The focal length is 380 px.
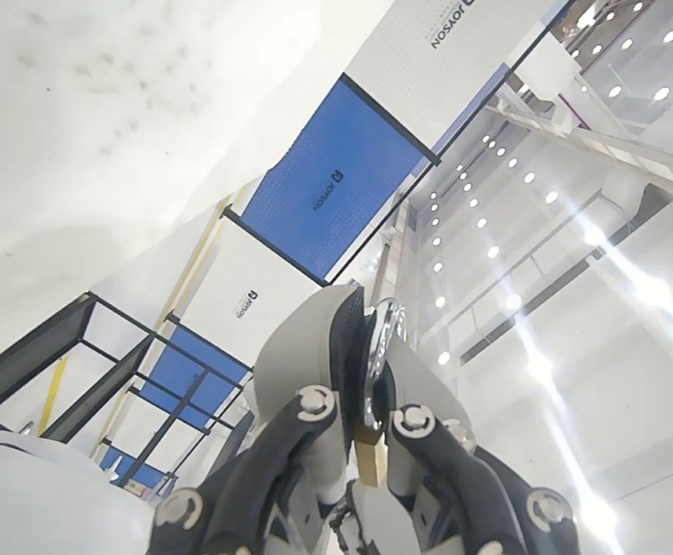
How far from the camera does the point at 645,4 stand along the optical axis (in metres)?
10.024

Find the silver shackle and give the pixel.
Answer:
(386, 335)

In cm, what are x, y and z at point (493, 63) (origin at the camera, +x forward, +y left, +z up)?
(266.8, -109.1, 148.8)

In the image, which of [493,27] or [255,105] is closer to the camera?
[255,105]

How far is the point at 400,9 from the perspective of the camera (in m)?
2.687

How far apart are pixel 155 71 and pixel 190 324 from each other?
477.6 centimetres

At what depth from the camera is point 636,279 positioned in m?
7.625

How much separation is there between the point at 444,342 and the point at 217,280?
6818 millimetres

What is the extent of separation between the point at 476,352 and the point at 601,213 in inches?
180.04

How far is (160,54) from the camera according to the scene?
0.167 m

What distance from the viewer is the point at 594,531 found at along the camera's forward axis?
5900 mm

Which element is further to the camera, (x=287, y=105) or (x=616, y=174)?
(x=616, y=174)

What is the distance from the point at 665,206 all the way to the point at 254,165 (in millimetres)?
10961

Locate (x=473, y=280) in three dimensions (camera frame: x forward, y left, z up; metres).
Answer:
(9.770, -3.648, -0.066)

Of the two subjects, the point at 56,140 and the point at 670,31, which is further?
the point at 670,31

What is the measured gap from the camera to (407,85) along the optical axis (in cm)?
288.1

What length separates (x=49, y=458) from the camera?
1.316ft

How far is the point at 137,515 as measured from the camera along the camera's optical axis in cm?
40.0
